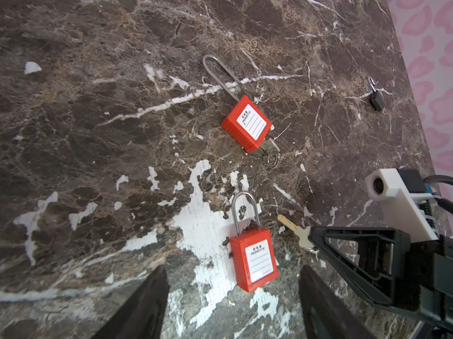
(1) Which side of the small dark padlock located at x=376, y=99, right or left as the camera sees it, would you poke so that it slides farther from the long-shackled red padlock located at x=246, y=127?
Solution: left
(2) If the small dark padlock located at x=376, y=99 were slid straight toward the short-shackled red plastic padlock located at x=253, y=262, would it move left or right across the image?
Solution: left
